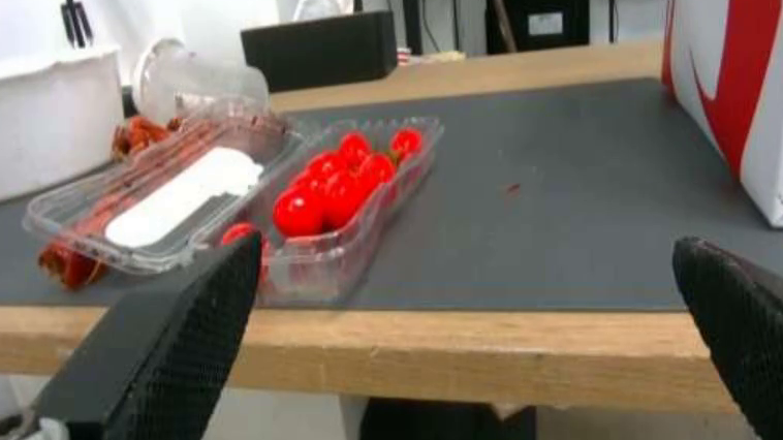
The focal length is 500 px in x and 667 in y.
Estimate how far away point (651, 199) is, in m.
0.31
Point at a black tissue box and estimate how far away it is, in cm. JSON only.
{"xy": [340, 50], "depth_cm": 77.6}
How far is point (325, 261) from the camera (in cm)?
24.9
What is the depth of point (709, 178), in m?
0.32
